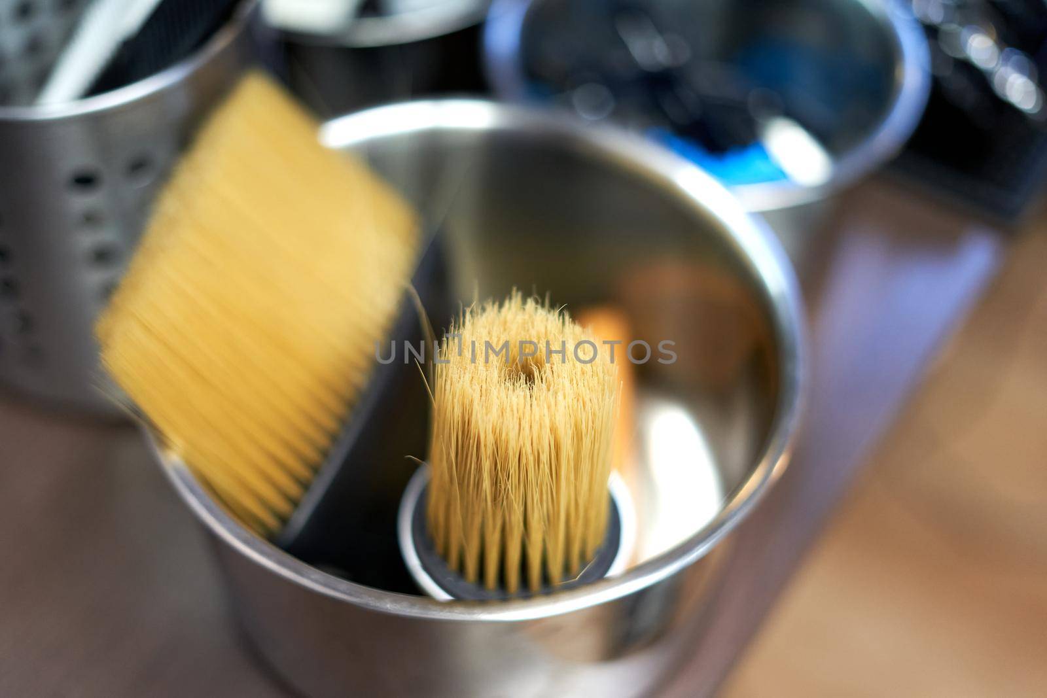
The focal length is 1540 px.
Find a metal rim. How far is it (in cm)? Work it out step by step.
Location: (694, 199)
Edge pixels: (349, 602), (720, 188)
Apparent size = √((720 − 349)² + (602 − 188)²) = 556 px
True size ≈ 11.7 cm
Depth = focal length × true size / apparent size = 1540 × 11.7 / 556 = 32.4 cm
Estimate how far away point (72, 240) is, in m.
0.311
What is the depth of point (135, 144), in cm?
30.9
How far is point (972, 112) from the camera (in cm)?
41.1
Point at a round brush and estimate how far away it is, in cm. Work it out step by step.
Location: (517, 460)
Edge pixels: (502, 598), (534, 298)
Apparent size = √((534 − 502)² + (598 − 298)²) = 302 px
True size ≈ 5.4 cm
Depth = focal length × true size / apparent size = 1540 × 5.4 / 302 = 27.5 cm
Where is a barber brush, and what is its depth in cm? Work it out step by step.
Location: (260, 303)
Edge pixels: (239, 517), (285, 94)
Apparent size = √((285 − 239)² + (517 − 94)²) = 425 px
True size ≈ 8.6 cm
Depth = focal length × true size / apparent size = 1540 × 8.6 / 425 = 31.2 cm
